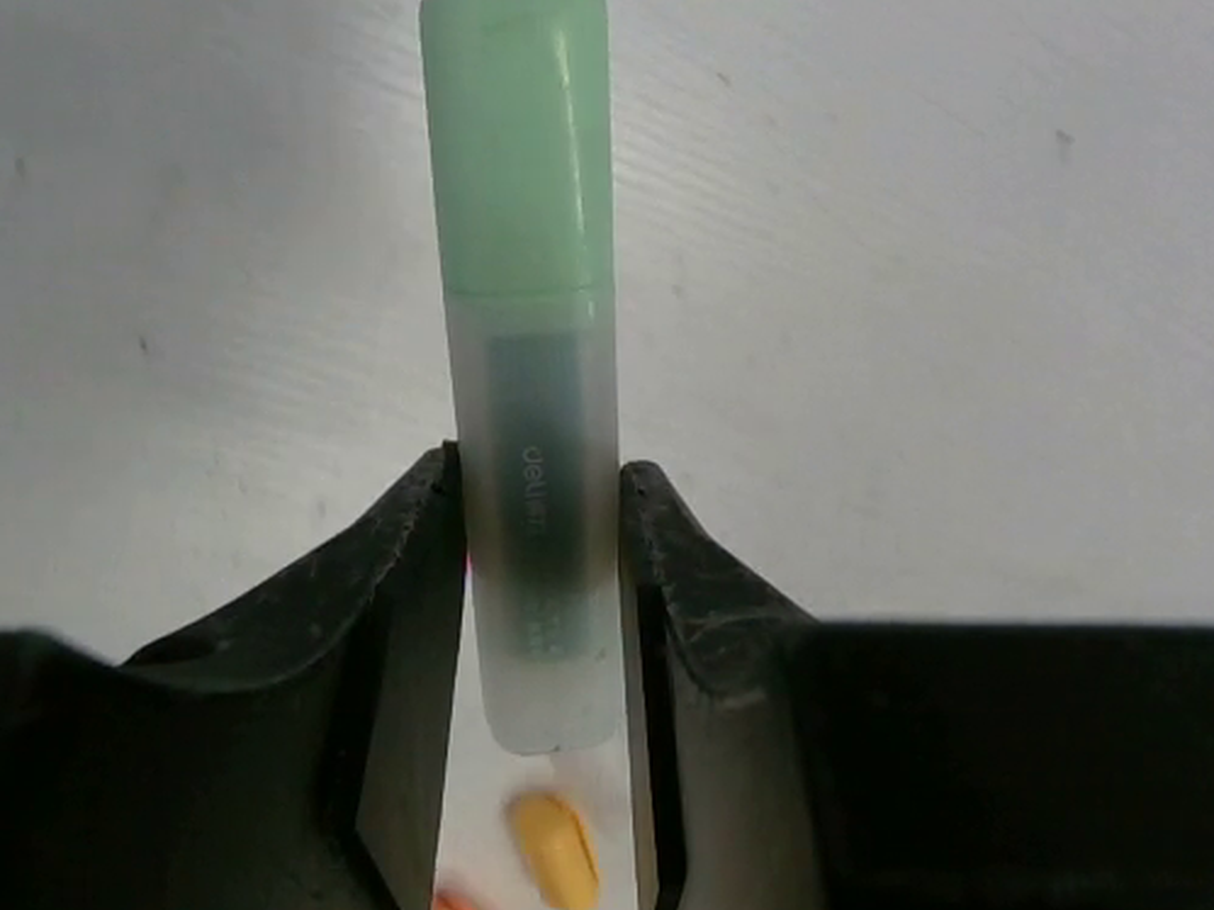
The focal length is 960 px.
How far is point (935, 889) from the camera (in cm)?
2.9
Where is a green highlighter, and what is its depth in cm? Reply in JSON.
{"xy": [529, 509], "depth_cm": 13.3}
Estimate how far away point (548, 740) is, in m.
0.145
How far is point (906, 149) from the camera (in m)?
0.273
